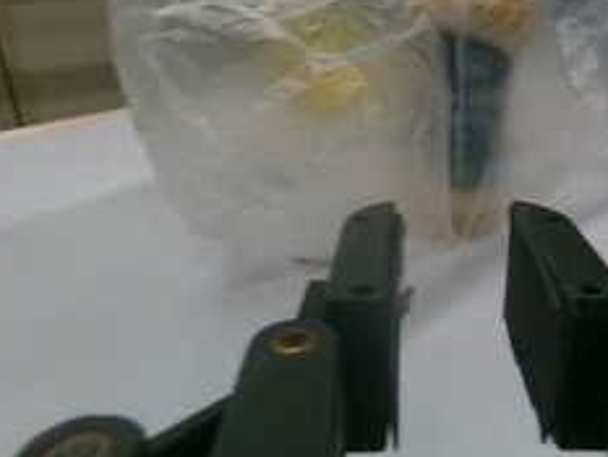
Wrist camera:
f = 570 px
**Question:** Any idea how far the point at <168, 118> is from the bag at pixel <277, 71>? Reply in plain English.
**Answer:** They're about 50 millimetres apart.

**Question:** Say the depth of the bag at pixel <277, 71>. Reply in plain English.
**Answer:** 231 millimetres from the camera.

**Question:** nearer the camera? the point at <283, 278> or the point at <335, 393>
Reply in plain English.
**Answer:** It looks like the point at <335, 393> is nearer.

